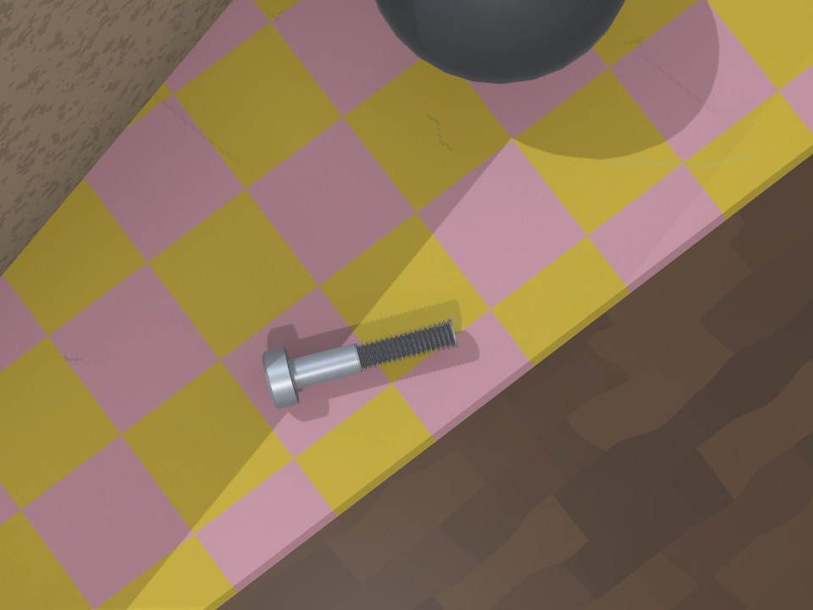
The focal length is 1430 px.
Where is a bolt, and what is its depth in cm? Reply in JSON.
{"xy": [345, 360], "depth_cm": 36.3}
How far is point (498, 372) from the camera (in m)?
0.37
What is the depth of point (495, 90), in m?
0.38
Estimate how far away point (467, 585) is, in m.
1.00
